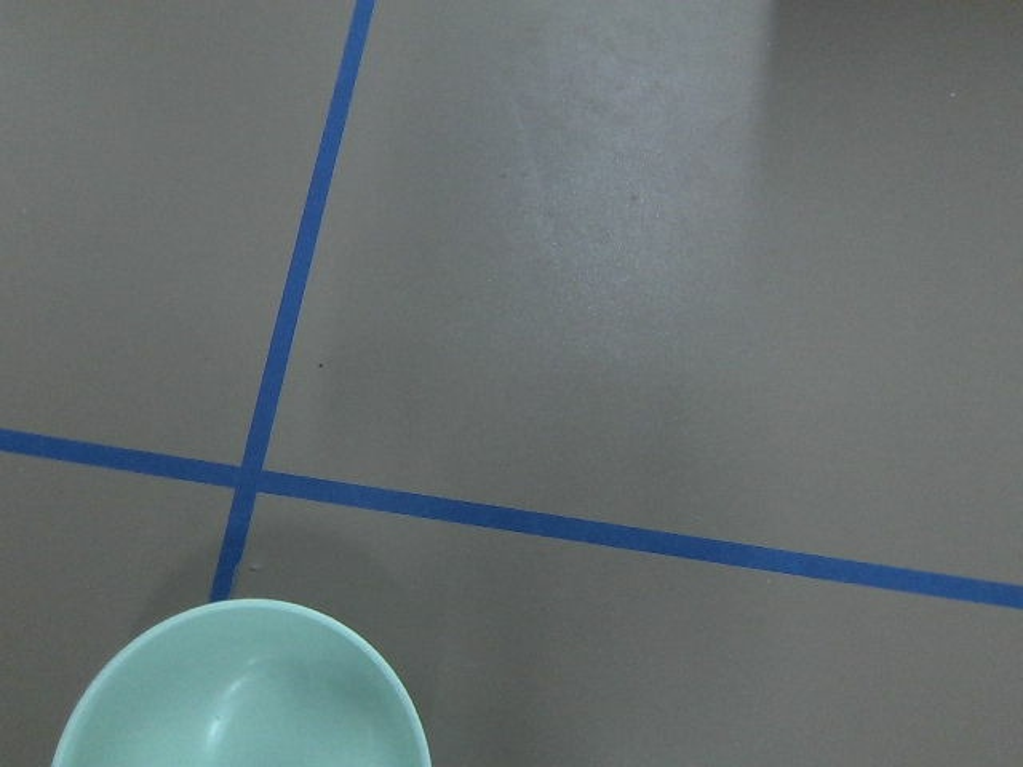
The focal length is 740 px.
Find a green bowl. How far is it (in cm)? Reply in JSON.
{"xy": [240, 683], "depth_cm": 30.8}
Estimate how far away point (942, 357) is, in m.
0.356
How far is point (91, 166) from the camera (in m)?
0.369
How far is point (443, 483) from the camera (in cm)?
33.9
